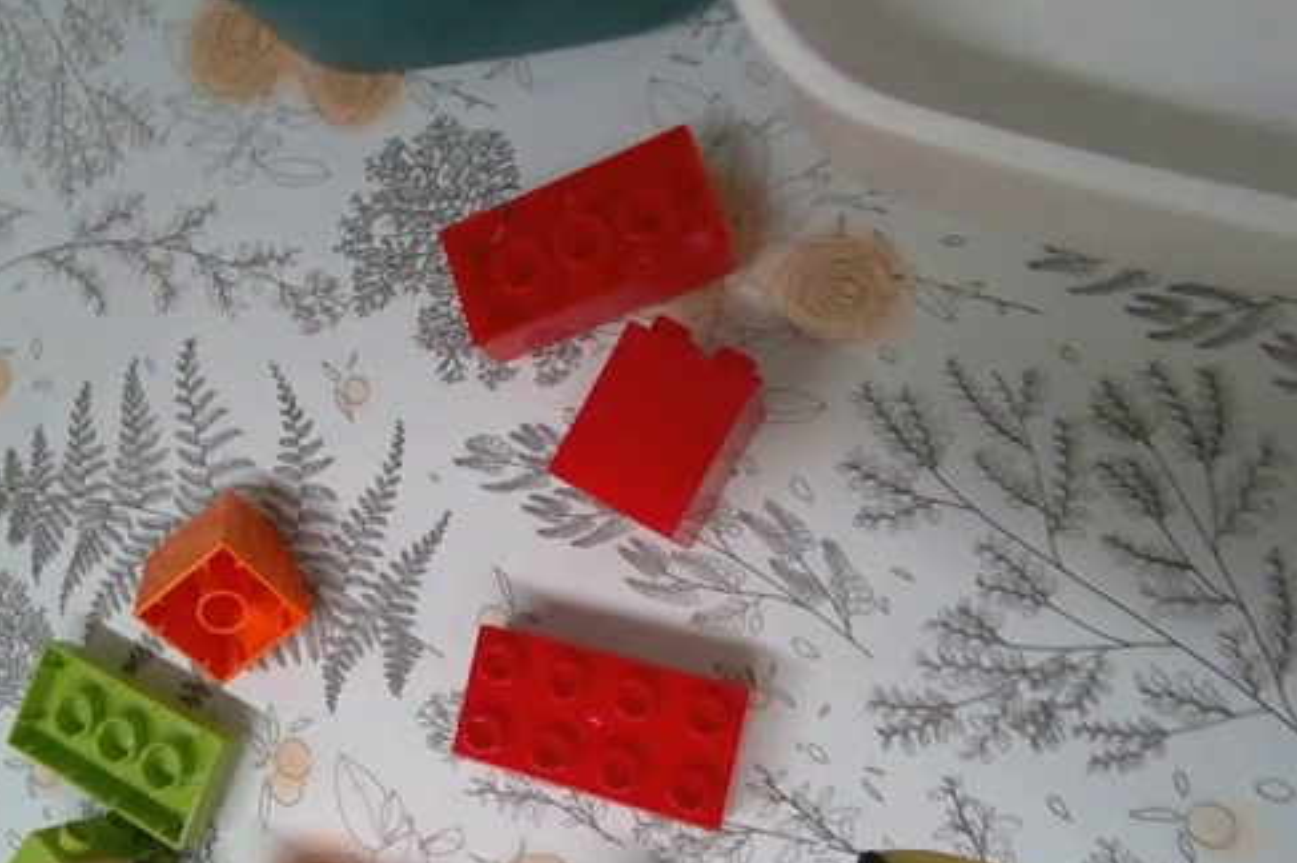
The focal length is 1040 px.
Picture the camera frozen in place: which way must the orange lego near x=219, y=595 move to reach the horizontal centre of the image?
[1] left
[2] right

[2]

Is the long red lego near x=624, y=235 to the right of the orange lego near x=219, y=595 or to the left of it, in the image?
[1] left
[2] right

[2]

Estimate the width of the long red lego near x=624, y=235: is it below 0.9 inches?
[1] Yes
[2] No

[2]

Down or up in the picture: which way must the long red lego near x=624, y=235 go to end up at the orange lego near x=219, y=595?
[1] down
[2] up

[1]

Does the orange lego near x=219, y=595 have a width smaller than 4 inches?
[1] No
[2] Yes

[2]

